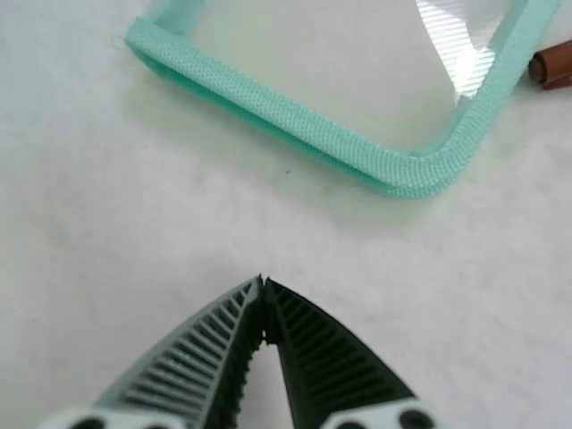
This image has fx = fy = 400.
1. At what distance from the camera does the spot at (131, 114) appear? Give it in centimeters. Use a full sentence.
The spot at (131, 114) has a depth from the camera of 20 cm.
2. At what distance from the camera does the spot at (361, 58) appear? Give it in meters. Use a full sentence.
The spot at (361, 58) has a depth from the camera of 0.19 m.
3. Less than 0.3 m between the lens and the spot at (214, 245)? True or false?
true
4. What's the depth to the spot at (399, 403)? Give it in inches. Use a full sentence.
The spot at (399, 403) lies at roughly 3 in from the camera.
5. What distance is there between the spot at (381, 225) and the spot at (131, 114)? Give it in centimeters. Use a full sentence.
distance from the spot at (381, 225) to the spot at (131, 114) is roughly 13 cm
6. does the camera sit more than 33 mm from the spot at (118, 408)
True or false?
true
